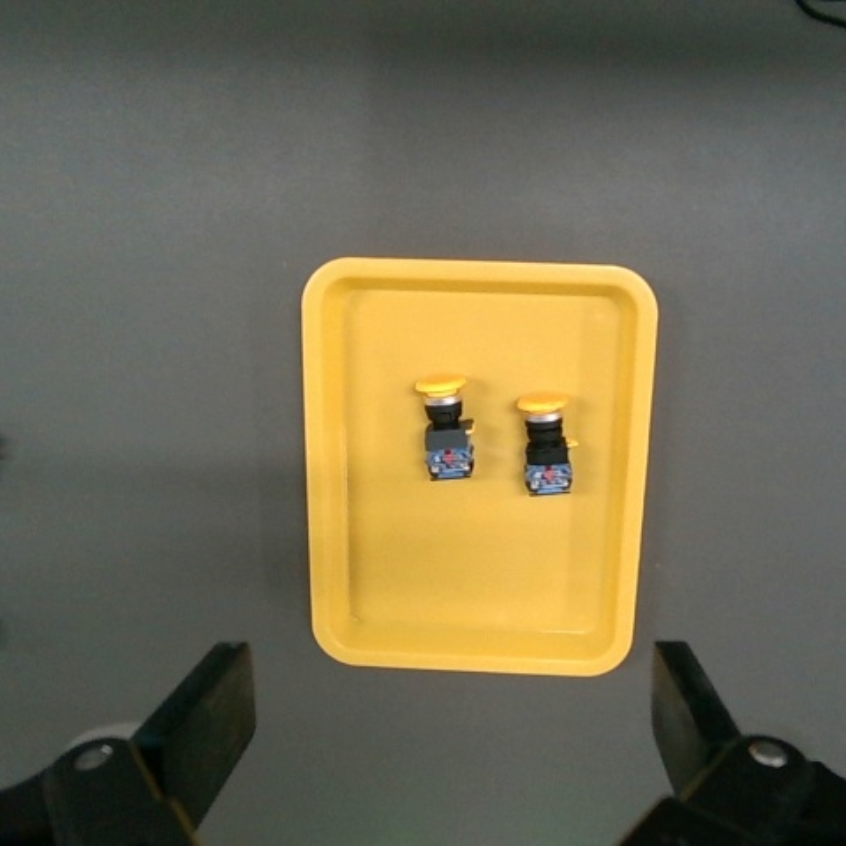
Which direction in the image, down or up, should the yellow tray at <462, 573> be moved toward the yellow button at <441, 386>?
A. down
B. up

B

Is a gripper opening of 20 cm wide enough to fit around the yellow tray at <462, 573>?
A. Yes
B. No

B

